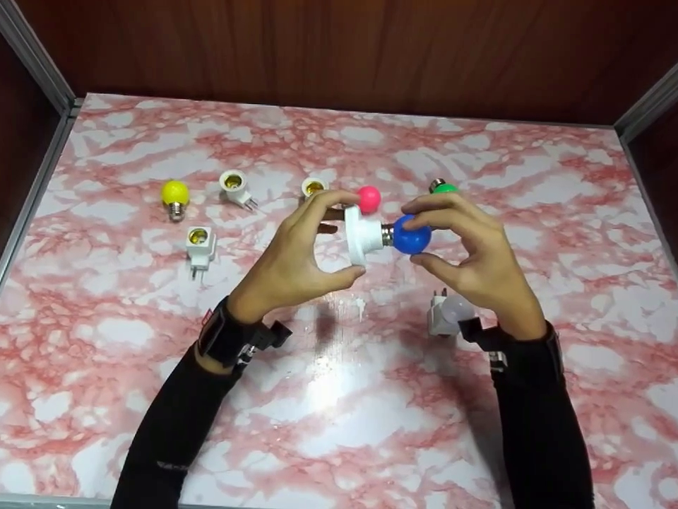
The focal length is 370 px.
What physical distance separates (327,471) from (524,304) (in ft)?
1.065

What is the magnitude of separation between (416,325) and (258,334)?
0.285 m

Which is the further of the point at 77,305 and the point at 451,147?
the point at 451,147

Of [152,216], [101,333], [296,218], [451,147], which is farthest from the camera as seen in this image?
[451,147]

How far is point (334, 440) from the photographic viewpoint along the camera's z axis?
1.667 ft

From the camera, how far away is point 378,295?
1.992ft

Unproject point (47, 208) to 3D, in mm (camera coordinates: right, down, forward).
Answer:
(-505, -79, 599)

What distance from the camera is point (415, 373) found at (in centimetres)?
56.3

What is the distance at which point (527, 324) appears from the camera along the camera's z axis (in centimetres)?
40.0

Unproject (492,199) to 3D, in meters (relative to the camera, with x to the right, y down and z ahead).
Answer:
(0.280, -0.101, 0.718)

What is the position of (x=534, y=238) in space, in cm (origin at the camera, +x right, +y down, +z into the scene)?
(34.1, -2.8, 69.1)

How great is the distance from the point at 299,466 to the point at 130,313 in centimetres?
33.2

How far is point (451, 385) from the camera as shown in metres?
0.562

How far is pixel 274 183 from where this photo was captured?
0.677 metres

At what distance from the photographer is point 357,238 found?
1.312ft

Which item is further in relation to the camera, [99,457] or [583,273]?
[583,273]

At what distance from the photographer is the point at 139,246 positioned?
23.31 inches

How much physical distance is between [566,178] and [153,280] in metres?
0.777

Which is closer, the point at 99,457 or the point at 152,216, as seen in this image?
the point at 99,457

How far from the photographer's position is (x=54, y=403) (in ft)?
1.564

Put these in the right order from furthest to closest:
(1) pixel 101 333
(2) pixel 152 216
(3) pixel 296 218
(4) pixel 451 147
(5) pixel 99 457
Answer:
(4) pixel 451 147 > (2) pixel 152 216 > (1) pixel 101 333 > (5) pixel 99 457 > (3) pixel 296 218

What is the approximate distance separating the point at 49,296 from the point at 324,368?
440mm

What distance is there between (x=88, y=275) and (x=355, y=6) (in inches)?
24.57
